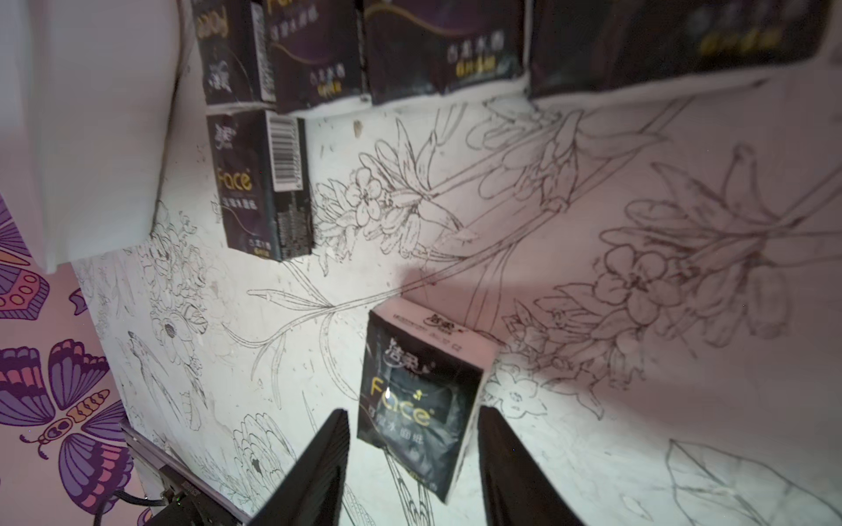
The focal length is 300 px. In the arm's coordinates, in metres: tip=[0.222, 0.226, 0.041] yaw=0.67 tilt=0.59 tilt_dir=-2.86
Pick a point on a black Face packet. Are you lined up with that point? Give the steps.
Black Face packet: at (422, 386)
Where the gripper would land: (431, 406)
Offset right in the picture ≈ -0.004 m
Offset up in the picture ≈ 0.006 m
Picture right, in the arm's axes = (cos(yaw), sin(yaw)) = (cos(0.67), sin(0.67)) = (0.784, 0.621)
Picture up, in the arm's axes = (-sin(yaw), cos(yaw)) = (-0.621, 0.784)
Move = offset right × picture right + offset up × picture up = -0.004 × (0.784, 0.621) + 0.006 × (-0.621, 0.784) = (-0.007, 0.002) m
Goal = tip + move = (0.222, 0.226) + (-0.007, 0.002) = (0.215, 0.228) m
Distance to move = √((-0.007)² + 0.002²) = 0.007 m
Lined up (within 0.02 m)? 0.007 < 0.02, so yes
